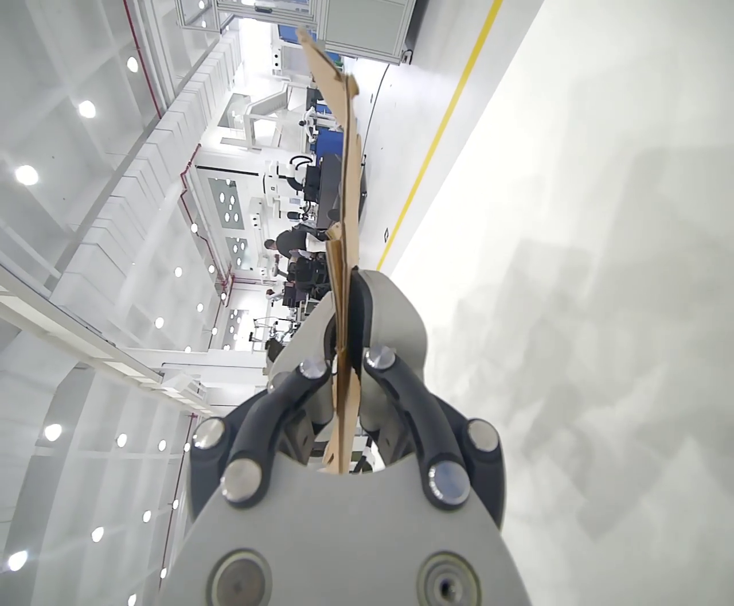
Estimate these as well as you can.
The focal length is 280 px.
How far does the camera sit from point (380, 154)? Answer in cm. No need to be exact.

321 cm.

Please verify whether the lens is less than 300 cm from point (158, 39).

Nope.

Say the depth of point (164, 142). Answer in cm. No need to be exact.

479 cm.

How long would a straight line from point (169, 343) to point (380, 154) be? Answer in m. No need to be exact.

5.91 m.

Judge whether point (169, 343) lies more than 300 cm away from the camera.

Yep.

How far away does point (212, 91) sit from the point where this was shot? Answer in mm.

5751 mm.

